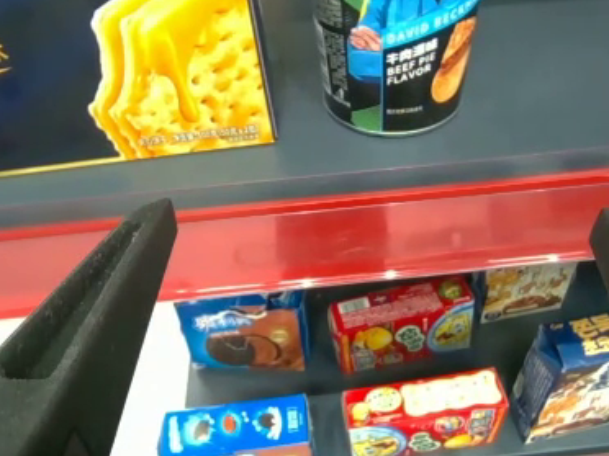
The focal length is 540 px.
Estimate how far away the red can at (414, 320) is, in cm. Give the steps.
True size ≈ 16.1 cm
Endpoints: (334, 339), (473, 307)
Size in the image = √((473 - 334)² + (339 - 307)²) = 143 px
Distance = focal length · true size / size in the image = 540 · 16.1 / 143 = 60.8 cm
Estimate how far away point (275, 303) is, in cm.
59.2
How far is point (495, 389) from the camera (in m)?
0.53
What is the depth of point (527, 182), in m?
0.25
